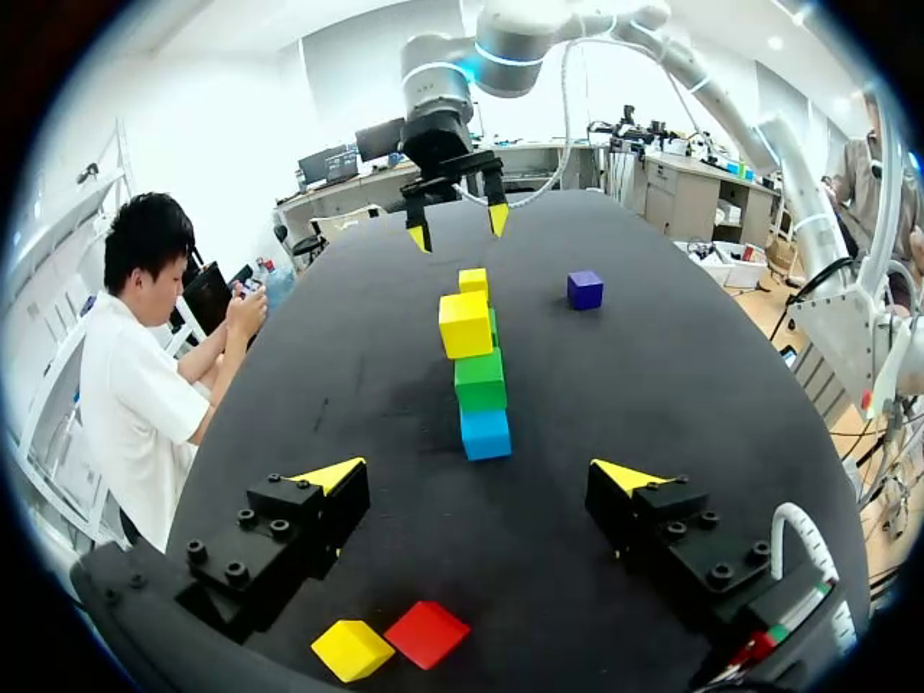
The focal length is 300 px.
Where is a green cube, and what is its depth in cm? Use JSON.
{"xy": [480, 386], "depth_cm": 18.5}
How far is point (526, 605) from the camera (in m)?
0.128
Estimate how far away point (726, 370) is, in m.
0.221
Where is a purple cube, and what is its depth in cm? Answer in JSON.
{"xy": [585, 288], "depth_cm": 29.6}
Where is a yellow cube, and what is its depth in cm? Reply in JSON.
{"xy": [464, 311], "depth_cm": 18.6}
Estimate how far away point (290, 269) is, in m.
1.766
